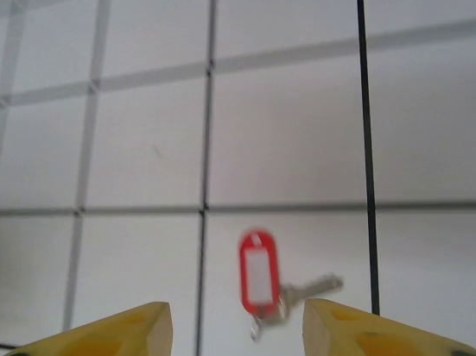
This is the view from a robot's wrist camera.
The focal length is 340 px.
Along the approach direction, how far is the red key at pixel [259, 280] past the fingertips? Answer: about 9 cm
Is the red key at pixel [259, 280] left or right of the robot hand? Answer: right
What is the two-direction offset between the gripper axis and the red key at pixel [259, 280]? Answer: 2 cm to the right, 6 cm down
